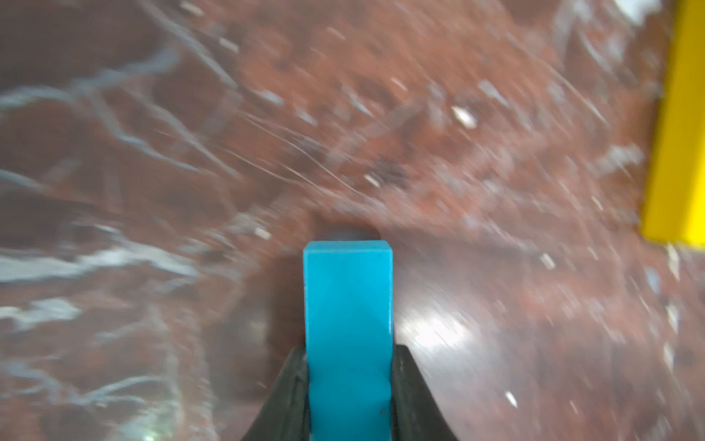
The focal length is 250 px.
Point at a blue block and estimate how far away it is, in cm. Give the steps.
Pixel: (346, 268)
Edges: (306, 341), (392, 340)
Span in pixels = √((392 − 306)² + (341 − 340)²) = 86 px
True span ≈ 2.9 cm
Depth = focal length × true span ÷ span in pixels = 250 × 2.9 ÷ 86 = 8.4 cm
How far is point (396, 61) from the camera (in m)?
0.09
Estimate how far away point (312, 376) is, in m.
0.08
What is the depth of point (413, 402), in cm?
6.6
